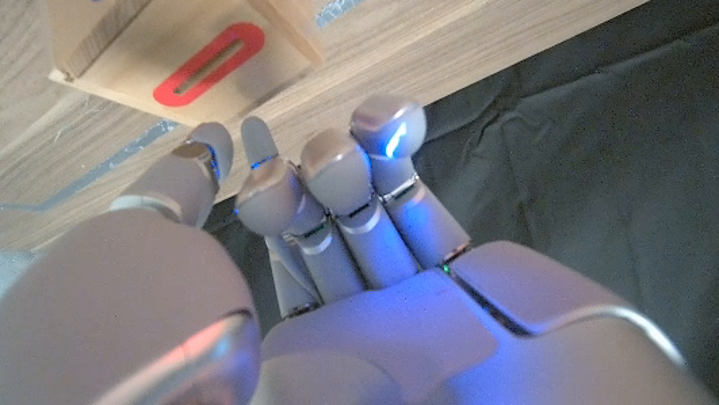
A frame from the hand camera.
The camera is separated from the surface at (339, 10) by 10 inches.
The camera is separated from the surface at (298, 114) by 15 inches.
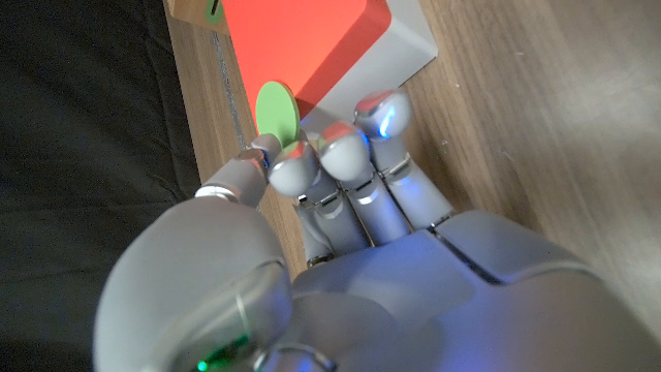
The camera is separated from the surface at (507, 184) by 5 inches.
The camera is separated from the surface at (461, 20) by 6 inches.
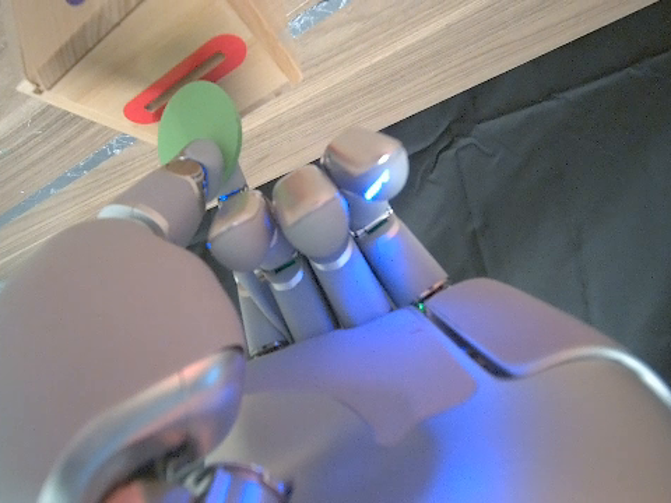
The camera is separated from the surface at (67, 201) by 14 inches.
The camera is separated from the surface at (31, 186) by 12 inches.
